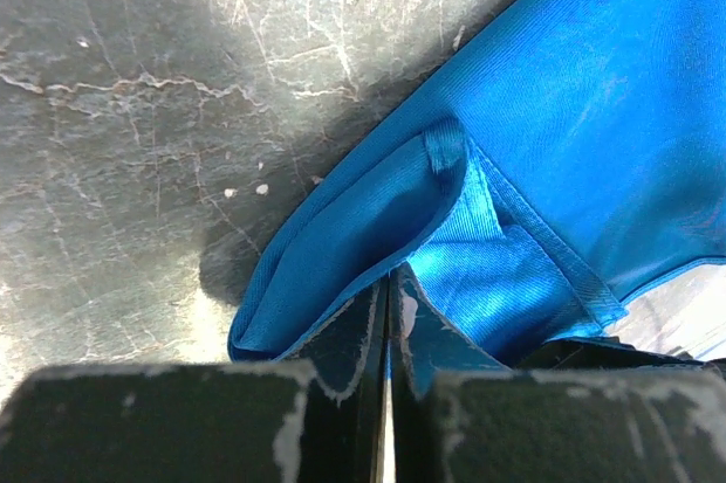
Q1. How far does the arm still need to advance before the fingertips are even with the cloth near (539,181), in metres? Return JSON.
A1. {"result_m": 0.032}

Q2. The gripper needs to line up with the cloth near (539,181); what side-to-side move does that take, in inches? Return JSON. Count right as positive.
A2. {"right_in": 2.0}

